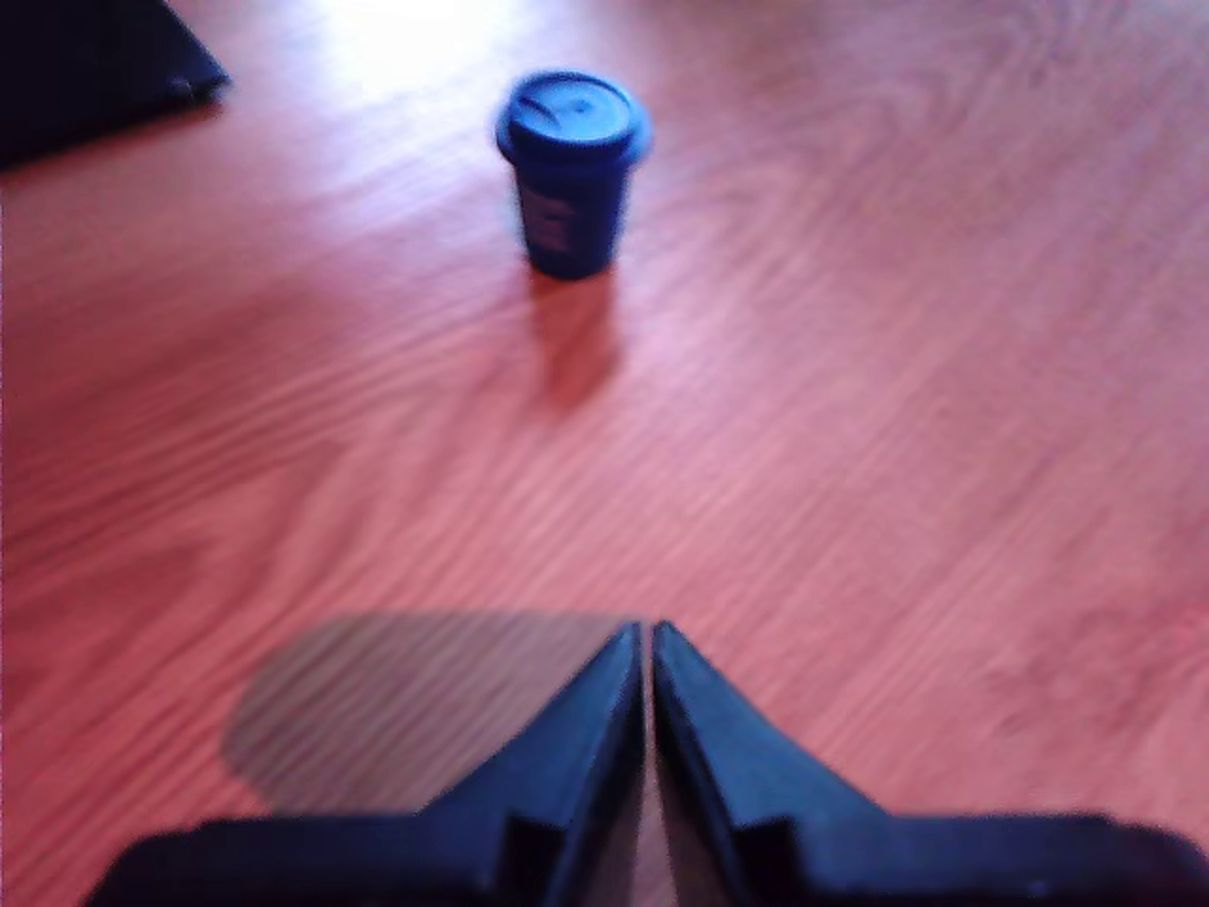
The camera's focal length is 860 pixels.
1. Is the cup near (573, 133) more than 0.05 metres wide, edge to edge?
No
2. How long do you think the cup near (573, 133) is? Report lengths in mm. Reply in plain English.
Tip to tip, the cup near (573, 133) measures about 46 millimetres.
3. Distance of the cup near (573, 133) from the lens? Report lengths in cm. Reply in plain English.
The camera sees the cup near (573, 133) at a depth of 19 centimetres.
